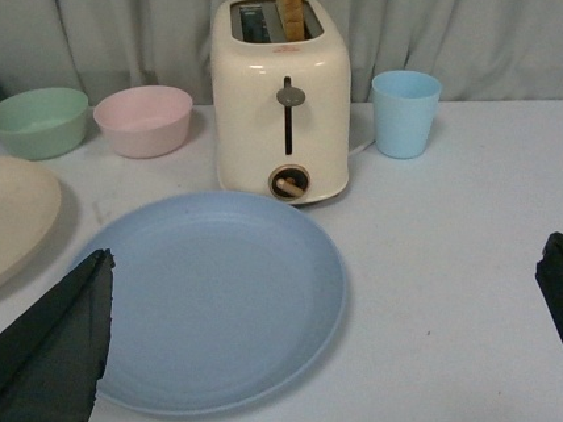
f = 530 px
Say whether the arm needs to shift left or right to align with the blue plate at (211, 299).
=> Left
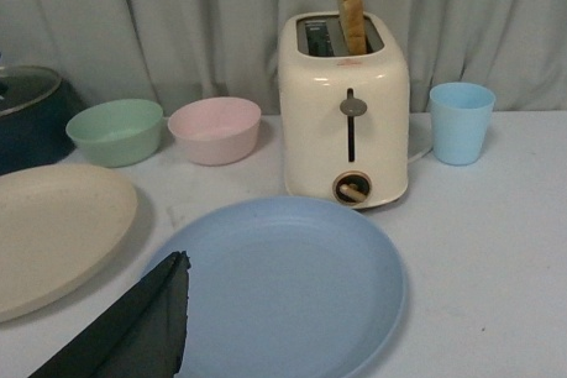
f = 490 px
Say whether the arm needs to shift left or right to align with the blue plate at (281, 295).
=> Left
